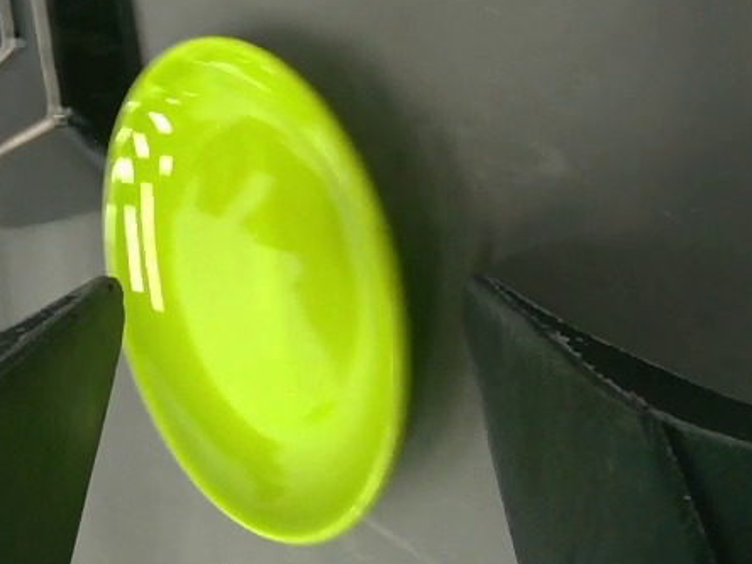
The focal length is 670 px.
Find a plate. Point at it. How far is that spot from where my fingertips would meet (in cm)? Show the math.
Where the fingertips would meet: pixel (294, 292), depth ~ 14.9 cm
Plate: pixel (249, 248), depth ~ 20.4 cm
Forward = object depth - fingertip depth = 20.4 - 14.9 = 5.5 cm
Right of the fingertips ~ -1.5 cm
Down from the fingertips ~ -0.6 cm
Total distance = sqrt(forward**2 + right**2 + down**2) = sqrt(5.5**2 + (-1.5)**2 + (-0.6)**2) = 5.7 cm
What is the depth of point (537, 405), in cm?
10.5
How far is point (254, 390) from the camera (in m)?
0.212
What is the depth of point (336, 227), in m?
0.174
